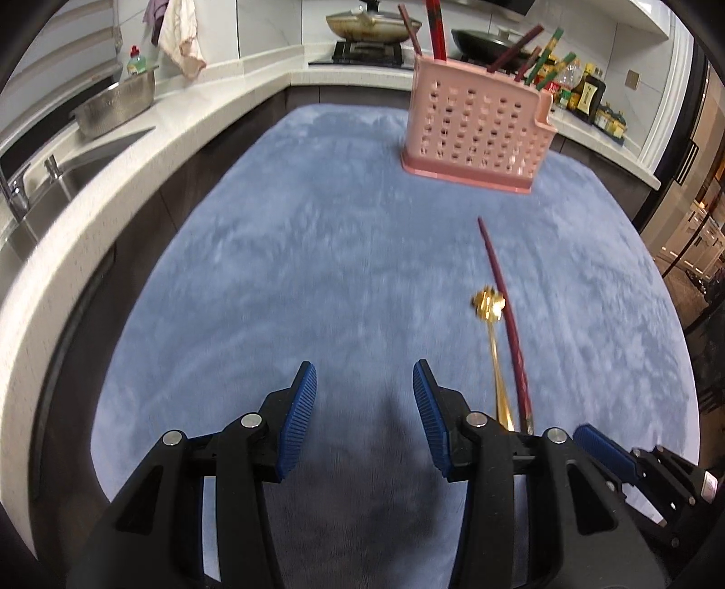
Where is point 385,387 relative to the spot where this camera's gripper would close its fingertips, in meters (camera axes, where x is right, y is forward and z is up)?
(0.014, 0.039, -0.024)

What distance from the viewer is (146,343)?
172 mm

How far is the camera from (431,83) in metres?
0.22

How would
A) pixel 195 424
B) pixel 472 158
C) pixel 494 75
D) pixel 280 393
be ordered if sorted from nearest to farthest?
pixel 280 393, pixel 195 424, pixel 494 75, pixel 472 158

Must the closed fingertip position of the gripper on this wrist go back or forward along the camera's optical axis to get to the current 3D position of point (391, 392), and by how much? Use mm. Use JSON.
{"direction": "forward", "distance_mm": 37}

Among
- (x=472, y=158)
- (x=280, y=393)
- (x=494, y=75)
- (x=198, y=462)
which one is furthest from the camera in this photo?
(x=472, y=158)

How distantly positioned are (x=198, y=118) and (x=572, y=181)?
2.095 ft

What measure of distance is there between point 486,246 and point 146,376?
1.034 feet

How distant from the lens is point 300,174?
0.30 metres

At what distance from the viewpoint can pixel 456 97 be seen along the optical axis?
226mm

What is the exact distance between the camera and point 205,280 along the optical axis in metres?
0.21

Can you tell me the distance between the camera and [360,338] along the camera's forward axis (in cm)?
18.8

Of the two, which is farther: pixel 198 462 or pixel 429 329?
pixel 429 329

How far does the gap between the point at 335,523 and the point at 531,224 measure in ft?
1.11

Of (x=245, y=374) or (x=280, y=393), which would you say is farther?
(x=245, y=374)

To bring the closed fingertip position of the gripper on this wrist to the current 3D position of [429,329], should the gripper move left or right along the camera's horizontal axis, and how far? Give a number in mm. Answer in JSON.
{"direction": "right", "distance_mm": 48}

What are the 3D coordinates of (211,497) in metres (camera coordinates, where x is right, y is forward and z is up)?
(-0.093, 0.118, -0.125)

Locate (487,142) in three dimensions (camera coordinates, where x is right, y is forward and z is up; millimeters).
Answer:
(142, 262, 174)

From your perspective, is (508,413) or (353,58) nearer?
(508,413)

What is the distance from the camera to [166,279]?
20.8 cm

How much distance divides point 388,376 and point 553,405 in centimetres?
13.1

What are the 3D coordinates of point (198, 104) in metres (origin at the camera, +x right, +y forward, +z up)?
(-0.307, 0.360, 0.353)

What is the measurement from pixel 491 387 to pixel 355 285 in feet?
0.41

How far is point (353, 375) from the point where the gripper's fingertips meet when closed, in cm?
4.6

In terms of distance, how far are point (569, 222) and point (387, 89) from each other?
0.54m

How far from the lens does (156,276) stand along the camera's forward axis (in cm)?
20.9

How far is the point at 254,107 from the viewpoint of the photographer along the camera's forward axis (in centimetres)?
43.2
